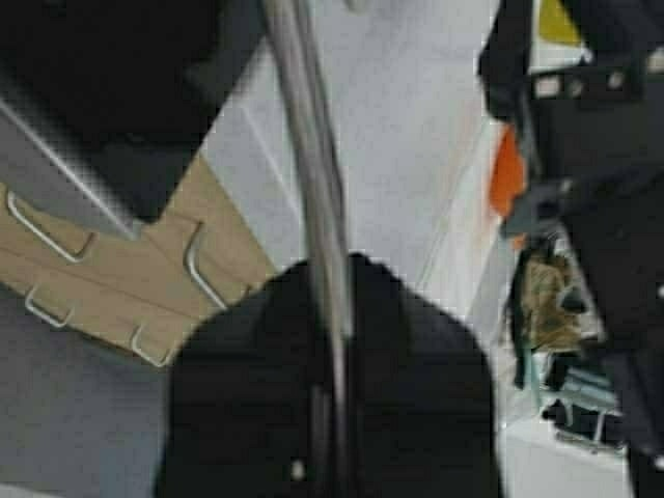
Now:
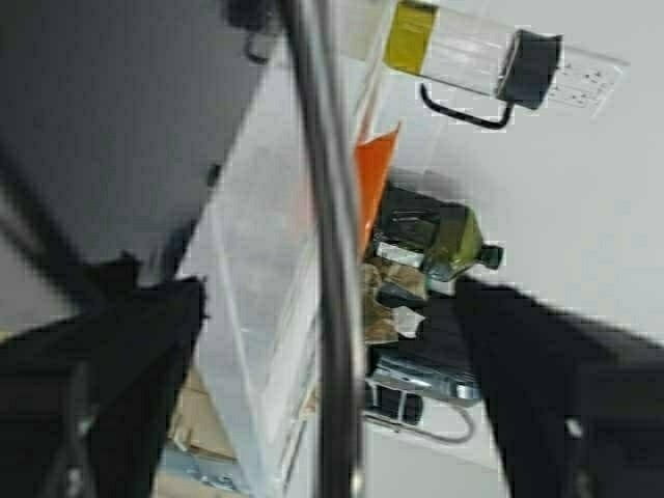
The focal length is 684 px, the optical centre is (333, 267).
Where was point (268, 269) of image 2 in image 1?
[372, 225]
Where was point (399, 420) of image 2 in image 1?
[596, 443]
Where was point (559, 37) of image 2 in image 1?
out of view
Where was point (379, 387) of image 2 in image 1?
[572, 406]
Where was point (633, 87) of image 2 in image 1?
out of view
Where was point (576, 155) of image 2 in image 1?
out of view
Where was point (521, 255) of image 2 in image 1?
out of view
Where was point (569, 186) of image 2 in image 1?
out of view
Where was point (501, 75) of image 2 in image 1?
out of view
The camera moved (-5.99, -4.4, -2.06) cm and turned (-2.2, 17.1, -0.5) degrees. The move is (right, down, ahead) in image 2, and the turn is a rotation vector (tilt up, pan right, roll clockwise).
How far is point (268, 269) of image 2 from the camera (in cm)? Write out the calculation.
In image 1: (372, 225)
Lens distortion: small
Without the rotation = (372, 225) rotated by (2.2, -17.1, 0.5) degrees = (165, 196)
Parallax in x = 165 − 268 = -103 px
Pixels from centre = 165 − 333 = -168 px
Depth = (focal length × move right − pixels from centre × move ahead) / parallax = (684 × (-5.99) − (-168) × (-2.06)) / (-103) = (-4097.16 − 346.08) / (-103) = -4443.24 / (-103) = 43.1 cm
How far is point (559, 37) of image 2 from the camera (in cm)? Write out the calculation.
In image 1: out of view, so can't triangulate
Estimated depth ≈ 75.2 cm
